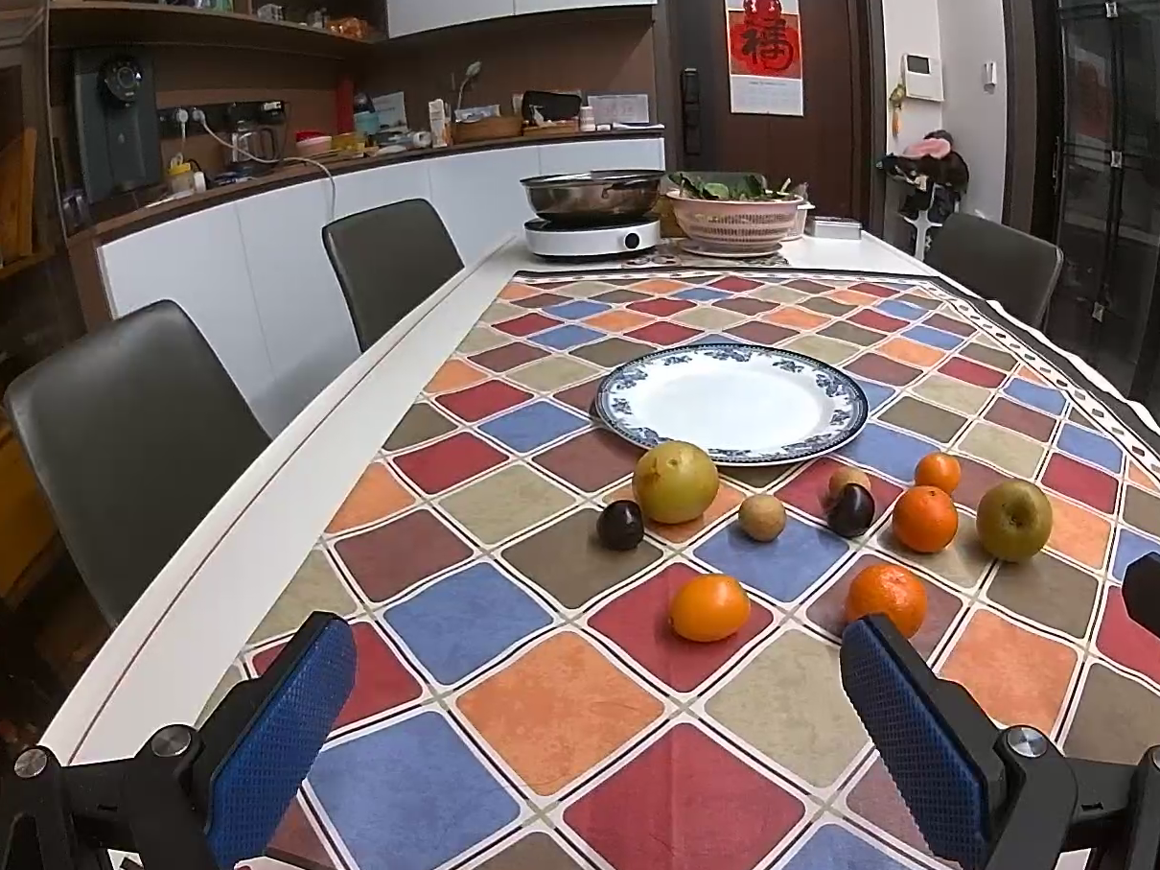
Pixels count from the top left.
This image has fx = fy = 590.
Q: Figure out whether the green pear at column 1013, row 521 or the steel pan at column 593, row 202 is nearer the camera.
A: The green pear
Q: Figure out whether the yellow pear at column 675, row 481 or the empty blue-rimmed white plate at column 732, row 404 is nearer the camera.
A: The yellow pear
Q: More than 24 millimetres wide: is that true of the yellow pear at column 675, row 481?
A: Yes
